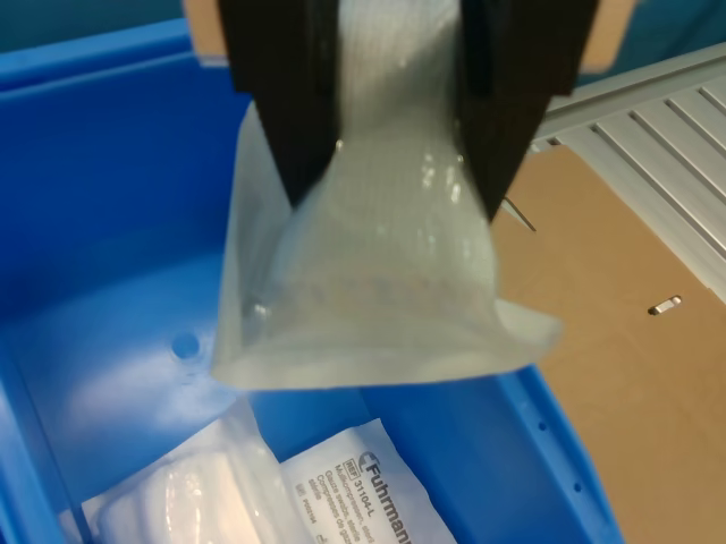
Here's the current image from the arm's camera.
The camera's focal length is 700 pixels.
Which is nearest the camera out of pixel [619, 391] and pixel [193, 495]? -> pixel [193, 495]
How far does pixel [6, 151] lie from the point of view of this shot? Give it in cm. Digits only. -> 24.0
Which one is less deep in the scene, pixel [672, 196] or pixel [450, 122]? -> pixel [450, 122]
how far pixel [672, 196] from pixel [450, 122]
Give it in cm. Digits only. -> 42.9
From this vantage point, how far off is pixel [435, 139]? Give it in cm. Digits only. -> 10.8
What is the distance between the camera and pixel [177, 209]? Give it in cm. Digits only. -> 32.4
